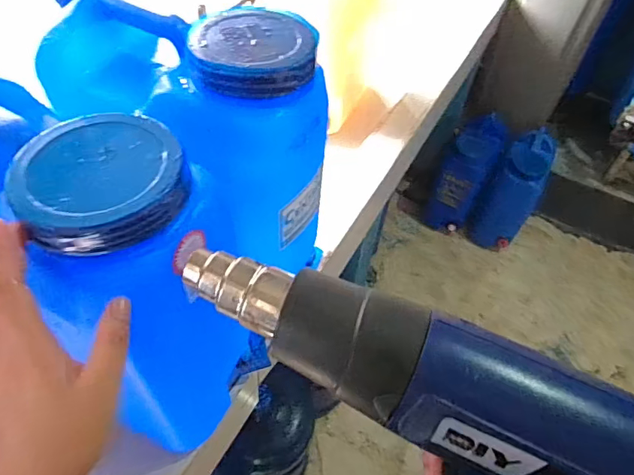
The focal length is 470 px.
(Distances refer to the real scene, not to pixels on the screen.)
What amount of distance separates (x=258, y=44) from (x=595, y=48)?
6.311 feet

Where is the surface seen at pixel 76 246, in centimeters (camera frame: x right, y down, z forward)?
(-16.9, 0.7, 33.1)

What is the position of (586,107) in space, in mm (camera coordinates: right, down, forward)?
(1102, -533, 1937)

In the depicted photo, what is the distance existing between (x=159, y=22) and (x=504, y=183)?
151.7cm

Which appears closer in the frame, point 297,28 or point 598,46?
point 297,28

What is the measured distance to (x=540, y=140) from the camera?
1705 mm

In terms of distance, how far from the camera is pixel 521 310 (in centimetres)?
171.4

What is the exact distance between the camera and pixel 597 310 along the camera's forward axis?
5.630 ft

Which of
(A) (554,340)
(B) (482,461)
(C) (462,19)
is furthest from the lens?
(A) (554,340)

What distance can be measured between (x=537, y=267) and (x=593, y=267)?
199mm

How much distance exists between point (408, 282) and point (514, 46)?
0.928 meters

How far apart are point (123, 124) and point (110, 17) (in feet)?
0.712

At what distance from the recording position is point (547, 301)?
1712mm

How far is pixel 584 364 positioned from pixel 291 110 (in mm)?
1556

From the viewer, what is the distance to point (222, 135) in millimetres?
466

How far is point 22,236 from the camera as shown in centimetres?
31.4

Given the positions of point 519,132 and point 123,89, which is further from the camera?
point 519,132

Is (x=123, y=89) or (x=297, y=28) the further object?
(x=123, y=89)

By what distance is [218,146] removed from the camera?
46.9 cm

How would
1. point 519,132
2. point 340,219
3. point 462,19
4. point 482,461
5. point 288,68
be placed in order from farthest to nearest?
point 519,132 → point 462,19 → point 340,219 → point 288,68 → point 482,461

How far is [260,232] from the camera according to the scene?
53.5cm

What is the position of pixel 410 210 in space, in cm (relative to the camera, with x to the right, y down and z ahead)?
(38.8, -11.1, 196.3)

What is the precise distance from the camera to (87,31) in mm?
504
